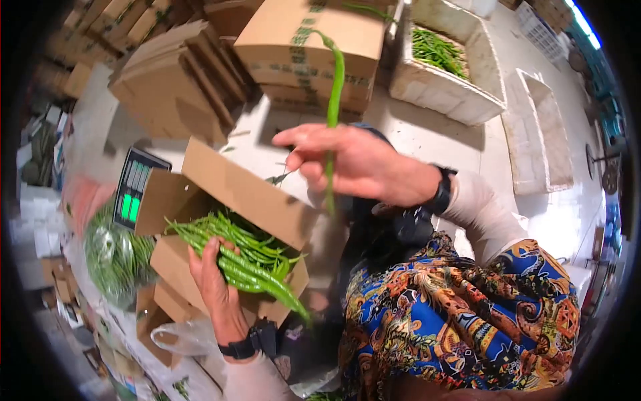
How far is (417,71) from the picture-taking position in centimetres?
53.2

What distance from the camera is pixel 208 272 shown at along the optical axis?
0.251 meters

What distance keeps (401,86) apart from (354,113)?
0.218 metres

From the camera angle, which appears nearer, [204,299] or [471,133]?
[204,299]

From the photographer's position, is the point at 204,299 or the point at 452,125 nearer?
the point at 204,299

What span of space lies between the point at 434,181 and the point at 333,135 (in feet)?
0.437

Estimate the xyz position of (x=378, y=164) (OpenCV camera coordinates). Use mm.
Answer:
(56, -25, 196)

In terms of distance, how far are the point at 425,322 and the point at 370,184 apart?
18.7cm

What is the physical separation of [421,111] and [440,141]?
0.493 ft

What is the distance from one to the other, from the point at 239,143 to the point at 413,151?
2.248 ft

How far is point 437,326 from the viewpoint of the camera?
166mm

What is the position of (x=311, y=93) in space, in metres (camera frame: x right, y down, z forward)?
(-0.030, -0.293, 0.582)

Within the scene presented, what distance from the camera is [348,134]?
0.645 ft

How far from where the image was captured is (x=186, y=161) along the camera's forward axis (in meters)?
0.403

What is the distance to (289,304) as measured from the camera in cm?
28.1

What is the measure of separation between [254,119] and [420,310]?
0.810 m

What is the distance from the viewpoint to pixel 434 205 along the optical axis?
0.225m

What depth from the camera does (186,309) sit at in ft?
1.626

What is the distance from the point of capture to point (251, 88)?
28.68 inches

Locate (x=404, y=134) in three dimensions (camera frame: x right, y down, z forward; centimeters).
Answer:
(32.2, -21.3, 73.7)
